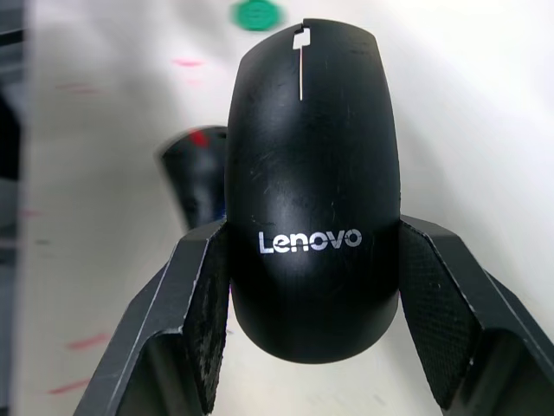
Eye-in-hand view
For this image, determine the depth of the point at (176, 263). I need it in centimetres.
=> 6.8 centimetres
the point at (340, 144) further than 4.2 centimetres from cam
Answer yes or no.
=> yes
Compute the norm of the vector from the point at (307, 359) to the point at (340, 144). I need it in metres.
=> 0.056 metres
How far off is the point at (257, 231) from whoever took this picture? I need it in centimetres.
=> 8.7 centimetres
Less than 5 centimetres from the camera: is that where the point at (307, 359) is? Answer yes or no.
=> no
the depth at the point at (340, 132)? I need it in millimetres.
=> 91 millimetres
